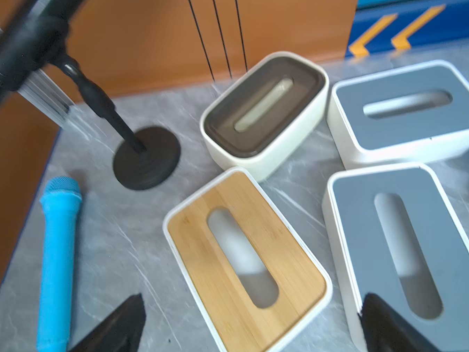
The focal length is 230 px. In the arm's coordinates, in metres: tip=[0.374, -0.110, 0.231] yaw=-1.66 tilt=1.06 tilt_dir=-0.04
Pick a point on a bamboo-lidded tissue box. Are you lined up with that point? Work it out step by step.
Bamboo-lidded tissue box: at (258, 279)
Going straight down, the gripper lands at: (270, 327)
Error right in the image ~ -0.012 m
Error up in the image ~ 0.042 m
Image right, in the arm's axes = (cos(yaw), sin(yaw)) = (cos(-1.66), sin(-1.66)) = (-0.089, -0.996)
Image up, in the arm's axes = (-sin(yaw), cos(yaw)) = (0.996, -0.089)
Move = error right * image right + error up * image up = -0.012 * (-0.089, -0.996) + 0.042 * (0.996, -0.089) = (0.043, 0.008) m
Goal = tip + move = (0.374, -0.110) + (0.043, 0.008) = (0.417, -0.102) m
Length of the move = sqrt(0.043**2 + 0.008**2) = 0.044 m
Lined up (within 0.02 m)? 0.044 >= 0.02, so no
